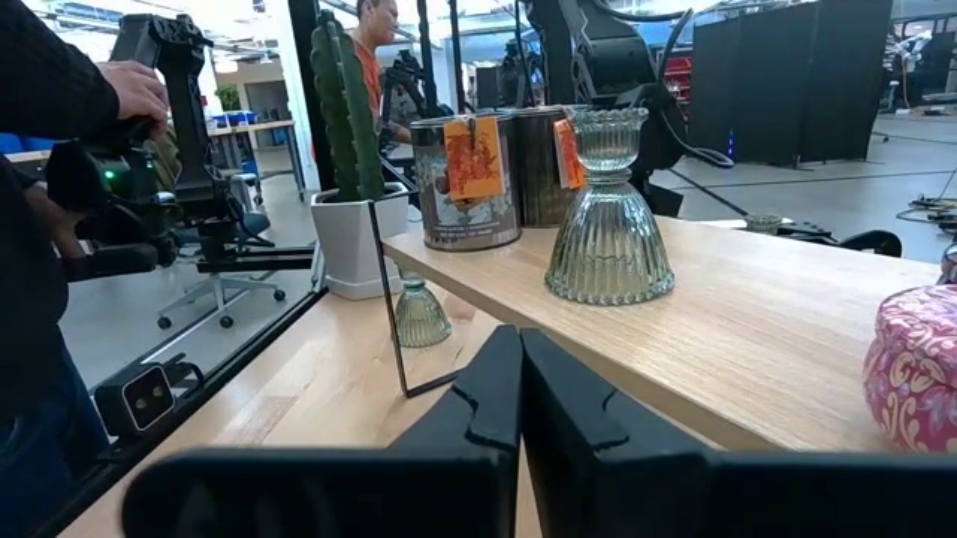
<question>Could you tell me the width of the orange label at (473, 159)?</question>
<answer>3.4 centimetres</answer>
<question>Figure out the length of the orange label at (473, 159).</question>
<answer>4.8 centimetres</answer>
